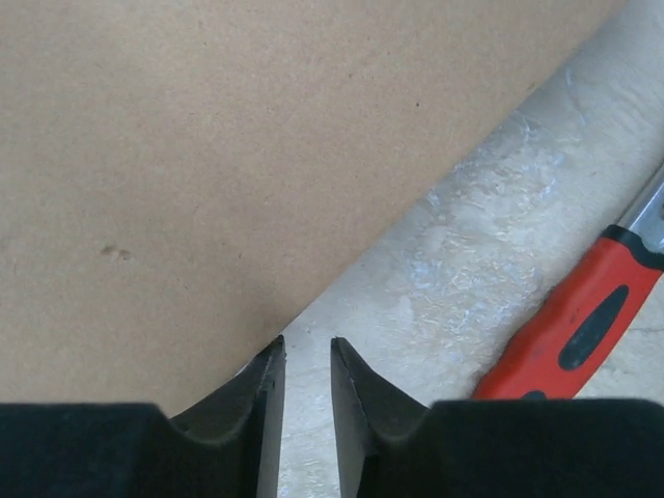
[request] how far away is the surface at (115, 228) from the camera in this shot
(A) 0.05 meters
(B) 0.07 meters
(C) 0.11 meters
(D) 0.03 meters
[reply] C
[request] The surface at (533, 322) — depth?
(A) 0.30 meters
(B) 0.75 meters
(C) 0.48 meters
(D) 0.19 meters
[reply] D
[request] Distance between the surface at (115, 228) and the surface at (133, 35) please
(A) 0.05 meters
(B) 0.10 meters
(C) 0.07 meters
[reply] A
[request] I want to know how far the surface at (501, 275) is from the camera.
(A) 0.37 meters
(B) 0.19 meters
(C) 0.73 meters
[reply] B
